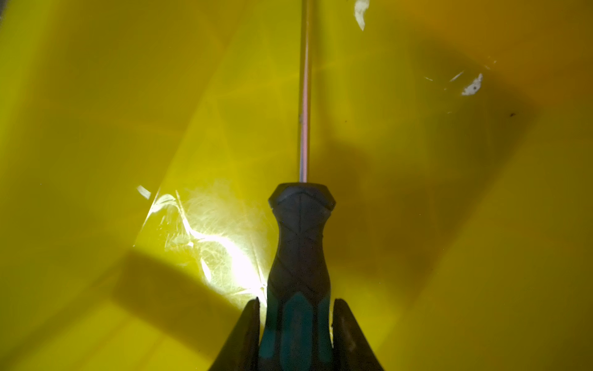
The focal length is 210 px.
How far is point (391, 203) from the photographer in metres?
0.12

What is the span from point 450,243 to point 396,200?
3.9cm

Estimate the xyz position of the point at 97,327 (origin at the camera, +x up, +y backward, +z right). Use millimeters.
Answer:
(-71, -115, -109)

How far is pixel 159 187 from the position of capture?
0.12m

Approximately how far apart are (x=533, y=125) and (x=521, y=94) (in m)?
0.02

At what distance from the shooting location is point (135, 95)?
0.243 feet

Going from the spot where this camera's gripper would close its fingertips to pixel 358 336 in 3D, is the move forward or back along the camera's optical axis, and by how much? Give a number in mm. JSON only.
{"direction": "back", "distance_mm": 33}

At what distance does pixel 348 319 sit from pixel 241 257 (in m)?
0.07

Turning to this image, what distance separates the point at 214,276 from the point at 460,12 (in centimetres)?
17.3

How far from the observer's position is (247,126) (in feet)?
0.37

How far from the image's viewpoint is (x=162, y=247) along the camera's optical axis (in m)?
0.12

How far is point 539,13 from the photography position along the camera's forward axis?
0.242ft

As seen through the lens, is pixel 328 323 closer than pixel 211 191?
Yes

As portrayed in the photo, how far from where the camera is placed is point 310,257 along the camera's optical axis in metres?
0.08

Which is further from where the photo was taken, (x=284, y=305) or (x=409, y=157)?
(x=409, y=157)

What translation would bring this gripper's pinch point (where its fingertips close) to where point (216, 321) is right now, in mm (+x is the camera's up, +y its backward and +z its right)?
(-27, -36, -47)

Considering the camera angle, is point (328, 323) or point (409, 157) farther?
point (409, 157)

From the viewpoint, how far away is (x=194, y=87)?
101 mm

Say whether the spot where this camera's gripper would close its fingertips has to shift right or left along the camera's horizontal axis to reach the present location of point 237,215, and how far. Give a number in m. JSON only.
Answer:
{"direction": "left", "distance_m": 0.032}

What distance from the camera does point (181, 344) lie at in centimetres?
13.0

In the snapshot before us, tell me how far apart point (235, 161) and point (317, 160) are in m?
0.05

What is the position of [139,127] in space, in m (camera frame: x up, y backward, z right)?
(0.023, -0.083, -0.062)

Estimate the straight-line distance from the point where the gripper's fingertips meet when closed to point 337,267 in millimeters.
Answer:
41

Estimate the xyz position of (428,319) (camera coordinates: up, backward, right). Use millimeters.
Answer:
(-62, -107, 70)

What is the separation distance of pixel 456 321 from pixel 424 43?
12.7 centimetres
